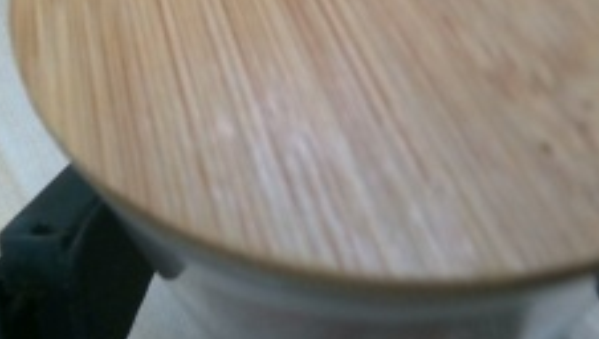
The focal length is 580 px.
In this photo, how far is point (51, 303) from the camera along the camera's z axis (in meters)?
0.067

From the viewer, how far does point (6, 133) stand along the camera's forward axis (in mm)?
150

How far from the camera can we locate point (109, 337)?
7.5 centimetres

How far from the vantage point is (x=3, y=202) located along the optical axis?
13.9 centimetres

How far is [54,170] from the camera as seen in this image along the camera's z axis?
0.468 ft

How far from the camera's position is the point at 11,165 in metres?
0.144

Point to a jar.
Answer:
[428, 54]
